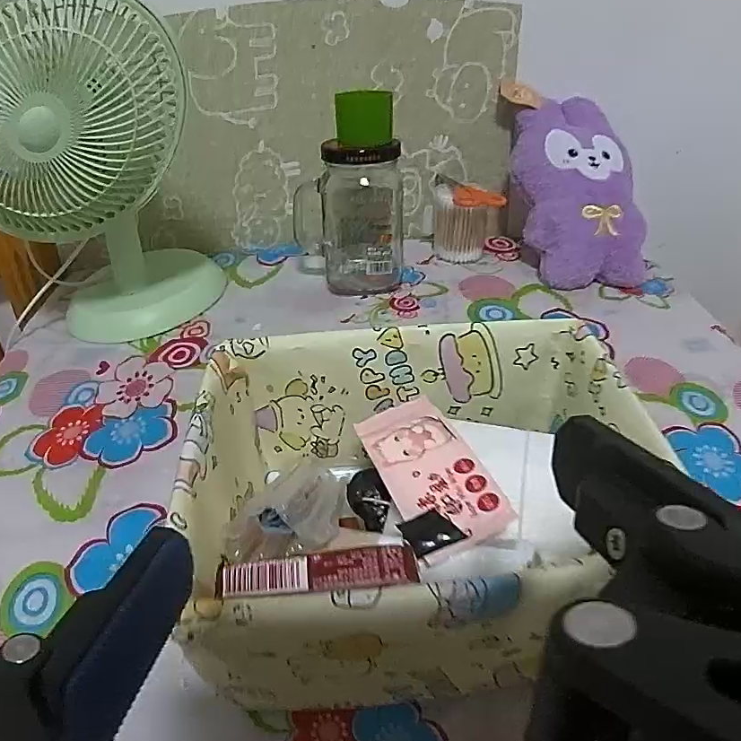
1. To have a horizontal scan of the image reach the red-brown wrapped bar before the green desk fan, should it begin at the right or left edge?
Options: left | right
right
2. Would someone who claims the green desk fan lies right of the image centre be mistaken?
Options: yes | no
yes
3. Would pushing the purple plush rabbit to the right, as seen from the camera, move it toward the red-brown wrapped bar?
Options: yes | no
no
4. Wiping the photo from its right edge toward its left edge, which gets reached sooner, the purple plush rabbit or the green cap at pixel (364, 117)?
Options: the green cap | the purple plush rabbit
the purple plush rabbit
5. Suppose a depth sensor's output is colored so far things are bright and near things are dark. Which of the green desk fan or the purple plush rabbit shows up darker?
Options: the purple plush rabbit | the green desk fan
the green desk fan
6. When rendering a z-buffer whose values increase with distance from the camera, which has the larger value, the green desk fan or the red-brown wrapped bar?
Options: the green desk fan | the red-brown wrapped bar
the green desk fan
